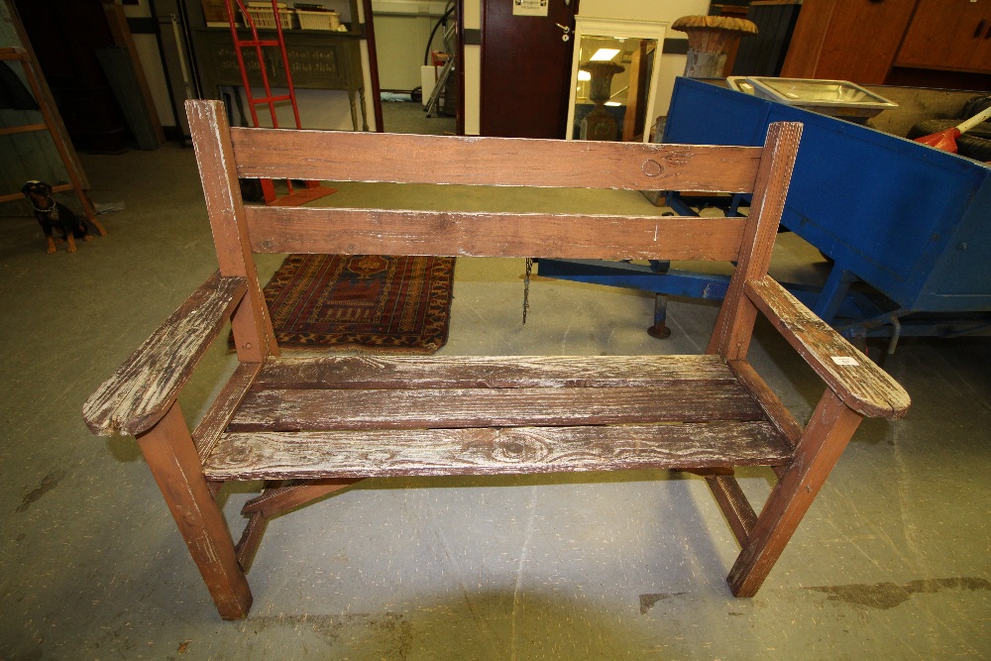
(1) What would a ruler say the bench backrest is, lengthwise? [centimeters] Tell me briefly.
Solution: Around 104.0cm, longest side.
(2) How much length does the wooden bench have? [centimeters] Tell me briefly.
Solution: Roughly 138.3cm.
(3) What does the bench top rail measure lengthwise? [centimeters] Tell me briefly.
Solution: About 92.4cm.
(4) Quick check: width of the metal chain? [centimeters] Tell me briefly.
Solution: Maybe 1.9cm.
